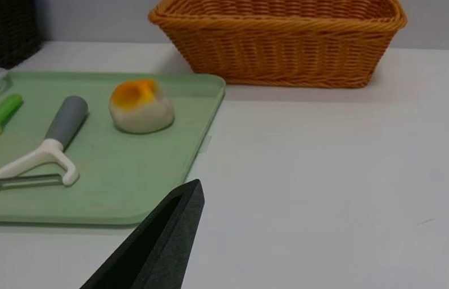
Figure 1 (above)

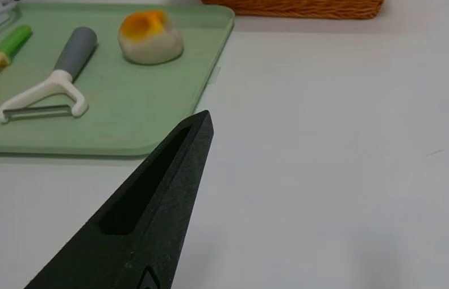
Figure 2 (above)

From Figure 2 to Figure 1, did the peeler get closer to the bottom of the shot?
yes
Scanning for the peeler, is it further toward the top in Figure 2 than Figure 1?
yes
